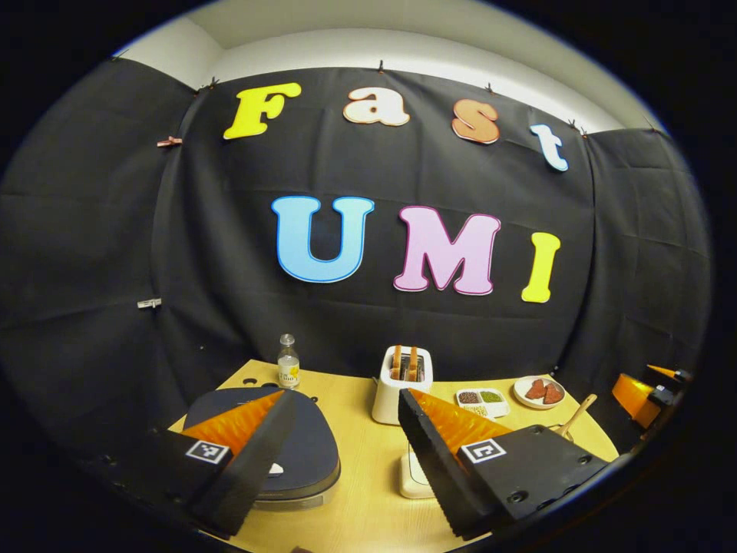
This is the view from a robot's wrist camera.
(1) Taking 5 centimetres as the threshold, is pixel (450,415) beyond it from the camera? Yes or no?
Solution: yes
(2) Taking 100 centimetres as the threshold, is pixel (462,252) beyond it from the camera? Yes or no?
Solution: no
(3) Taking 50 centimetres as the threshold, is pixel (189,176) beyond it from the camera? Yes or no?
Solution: yes
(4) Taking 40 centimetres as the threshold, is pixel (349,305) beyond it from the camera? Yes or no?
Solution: yes
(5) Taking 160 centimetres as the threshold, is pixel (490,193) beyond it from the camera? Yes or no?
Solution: no
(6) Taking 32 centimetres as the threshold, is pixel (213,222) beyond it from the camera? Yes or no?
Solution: yes
